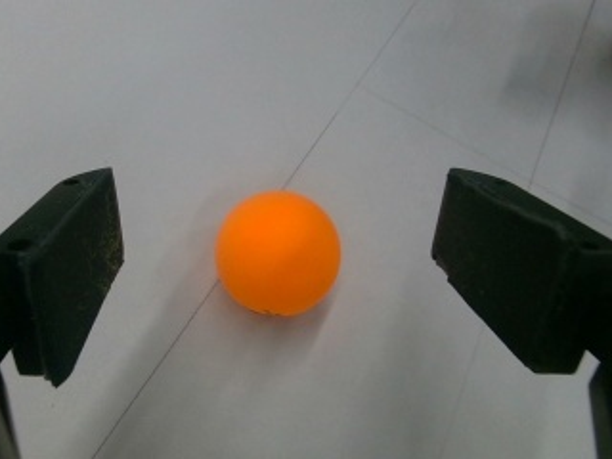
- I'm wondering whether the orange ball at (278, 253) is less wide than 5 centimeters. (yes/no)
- yes
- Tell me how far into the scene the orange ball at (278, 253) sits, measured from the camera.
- 11.8 centimeters
